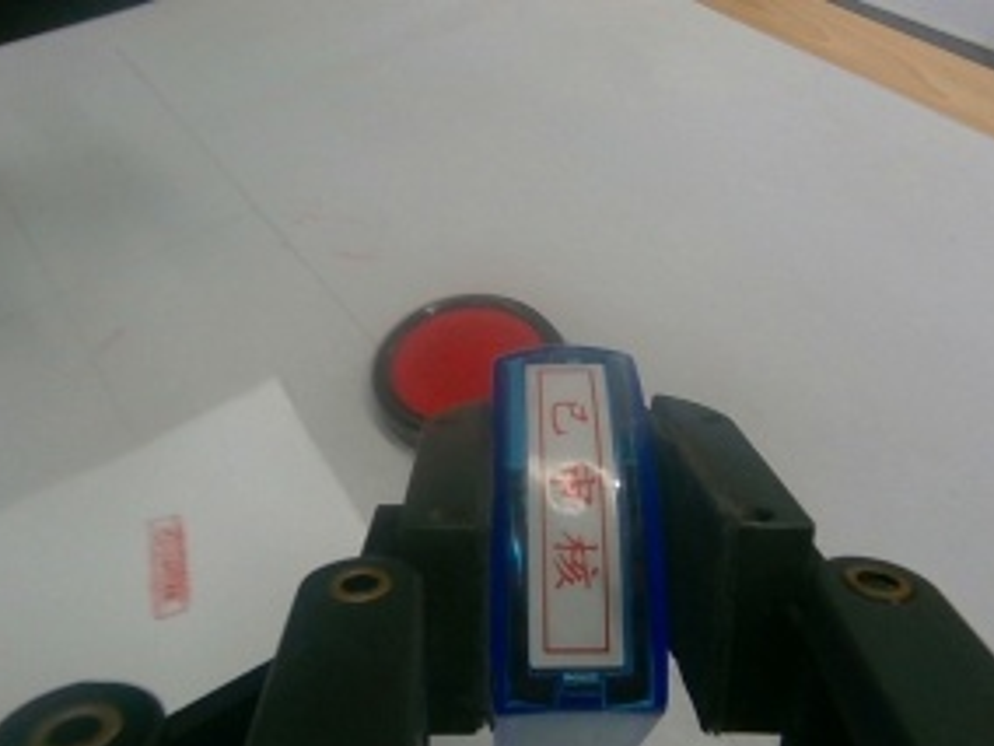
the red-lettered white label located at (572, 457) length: 4 cm
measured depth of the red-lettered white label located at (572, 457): 9 cm
